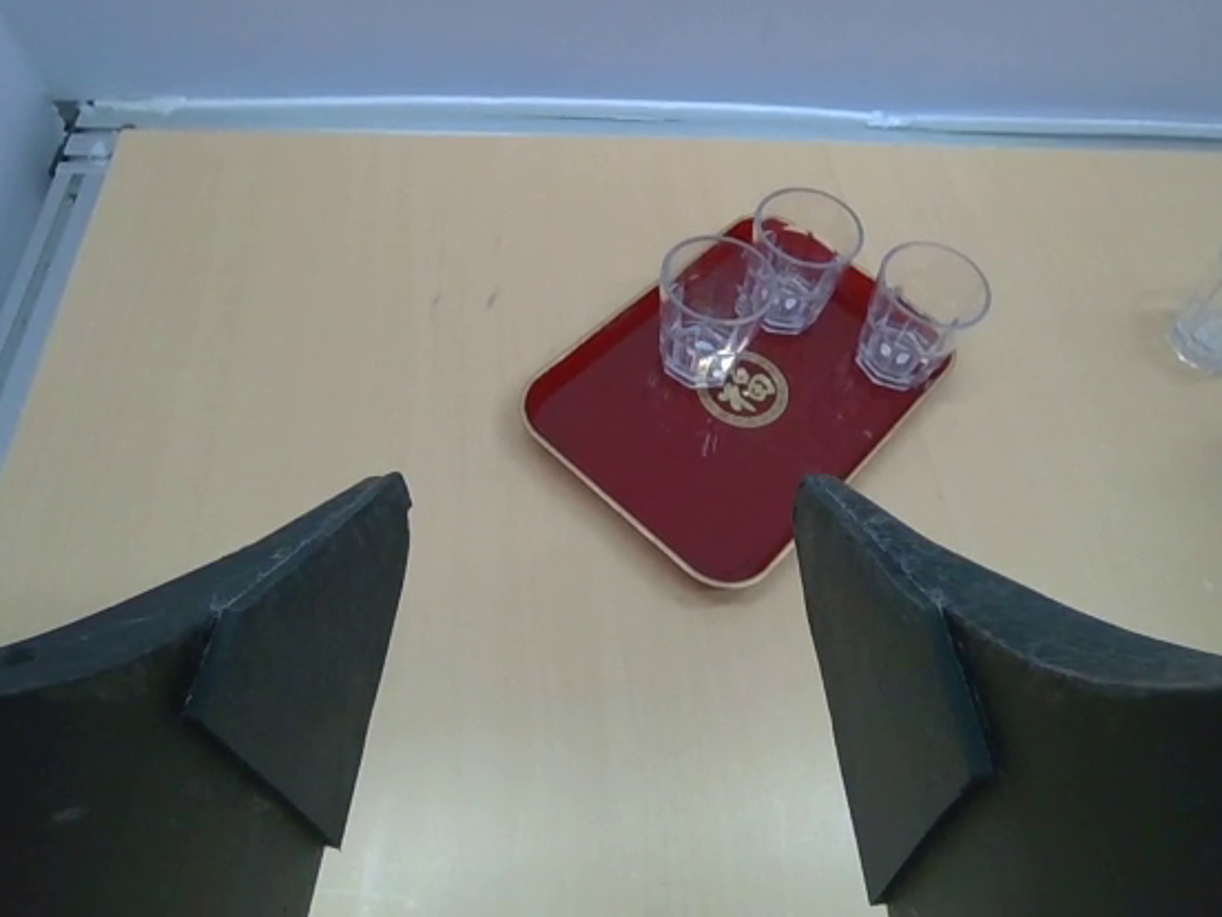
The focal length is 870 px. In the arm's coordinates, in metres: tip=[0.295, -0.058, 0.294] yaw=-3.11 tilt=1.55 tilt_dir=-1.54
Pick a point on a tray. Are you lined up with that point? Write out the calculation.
Tray: pixel (705, 468)
Where the gripper would land if it went straight down: (558, 834)
Gap right in the image: about 0.071 m
Gap up in the image: about 0.184 m
Image right, in the arm's axes = (cos(yaw), sin(yaw)) = (cos(-3.11), sin(-3.11)) = (-1.000, -0.032)
Image up, in the arm's axes = (-sin(yaw), cos(yaw)) = (0.032, -1.000)
Move = gap right * image right + gap up * image up = 0.071 * (-1.000, -0.032) + 0.184 * (0.032, -1.000) = (-0.065, -0.186) m
Goal = tip + move = (0.295, -0.058) + (-0.065, -0.186) = (0.230, -0.244) m
Distance to move = sqrt((-0.065)^2 + (-0.186)^2) = 0.197 m
Lined up (within 0.02 m)? 0.197 >= 0.02, so no
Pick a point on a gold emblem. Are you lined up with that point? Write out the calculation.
Gold emblem: pixel (749, 402)
Where the gripper would land if it went straight down: (558, 834)
Gap right in the image: about 0.099 m
Gap up in the image: about 0.231 m
Image right, in the arm's axes = (cos(yaw), sin(yaw)) = (cos(-3.11), sin(-3.11)) = (-1.000, -0.032)
Image up, in the arm's axes = (-sin(yaw), cos(yaw)) = (0.032, -1.000)
Move = gap right * image right + gap up * image up = 0.099 * (-1.000, -0.032) + 0.231 * (0.032, -1.000) = (-0.092, -0.234) m
Goal = tip + move = (0.295, -0.058) + (-0.092, -0.234) = (0.203, -0.292) m
Distance to move = sqrt((-0.092)^2 + (-0.234)^2) = 0.251 m
Lined up (within 0.02 m)? 0.251 >= 0.02, so no
